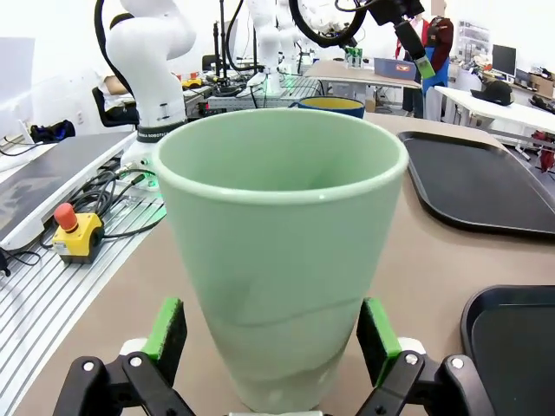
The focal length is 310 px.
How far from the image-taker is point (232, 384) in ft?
0.547

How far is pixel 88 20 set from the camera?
223.0cm

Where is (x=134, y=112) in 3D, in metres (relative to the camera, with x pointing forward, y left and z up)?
(2.037, 1.053, 0.762)

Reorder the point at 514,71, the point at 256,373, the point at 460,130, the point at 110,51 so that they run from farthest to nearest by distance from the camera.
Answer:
1. the point at 514,71
2. the point at 460,130
3. the point at 110,51
4. the point at 256,373

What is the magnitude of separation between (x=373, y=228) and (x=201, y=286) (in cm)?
6.0

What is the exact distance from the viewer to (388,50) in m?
3.769

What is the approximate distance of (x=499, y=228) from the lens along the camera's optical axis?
305 millimetres

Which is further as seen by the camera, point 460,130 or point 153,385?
point 460,130

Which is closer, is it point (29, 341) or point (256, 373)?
point (256, 373)

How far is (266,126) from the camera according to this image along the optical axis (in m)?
0.142

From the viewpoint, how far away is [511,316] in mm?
209

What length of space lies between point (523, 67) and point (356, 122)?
500.9 centimetres

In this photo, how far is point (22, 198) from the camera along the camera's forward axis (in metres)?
0.584

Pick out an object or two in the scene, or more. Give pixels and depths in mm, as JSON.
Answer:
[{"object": "tumbler", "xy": [277, 251], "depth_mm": 79}]

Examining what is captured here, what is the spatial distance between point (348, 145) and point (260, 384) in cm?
11.8

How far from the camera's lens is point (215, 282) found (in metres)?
0.094

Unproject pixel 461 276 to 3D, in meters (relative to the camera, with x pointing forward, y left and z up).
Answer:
(0.261, -0.176, -0.058)

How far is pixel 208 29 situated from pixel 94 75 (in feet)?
5.276
